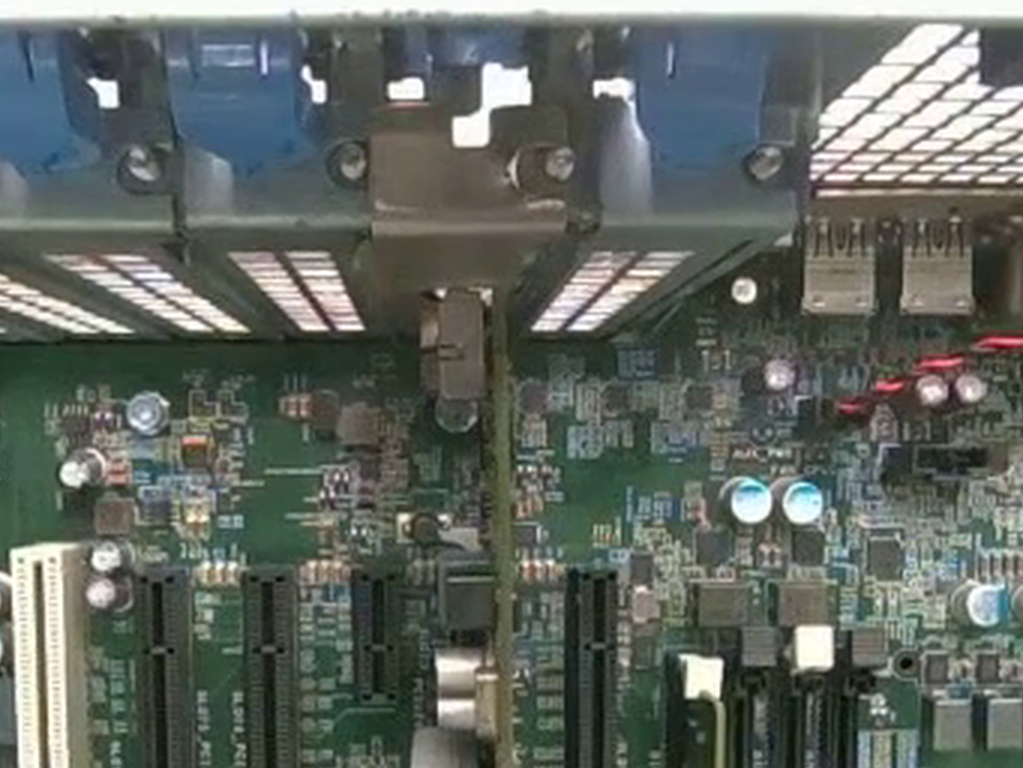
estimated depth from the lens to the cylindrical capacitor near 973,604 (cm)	22.5
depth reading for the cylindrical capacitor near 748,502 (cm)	22.3
